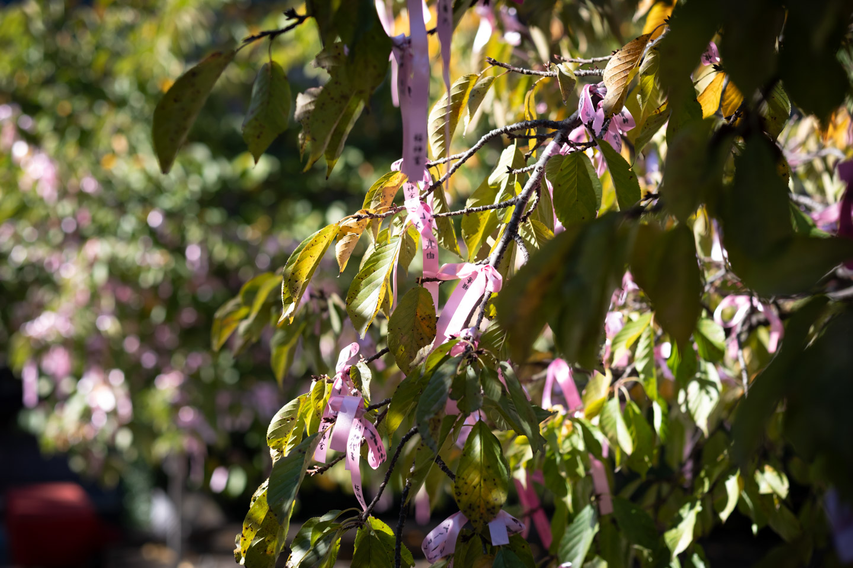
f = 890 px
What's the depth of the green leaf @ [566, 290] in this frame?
It's 64.2 cm away.

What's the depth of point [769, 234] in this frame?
It's 64.1 cm away.

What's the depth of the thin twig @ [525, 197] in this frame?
It's 90.8 cm away.

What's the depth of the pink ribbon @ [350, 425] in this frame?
It's 90.7 cm away.

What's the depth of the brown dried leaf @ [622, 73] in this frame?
It's 98.1 cm away.

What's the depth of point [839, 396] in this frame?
It's 58.1 cm away.

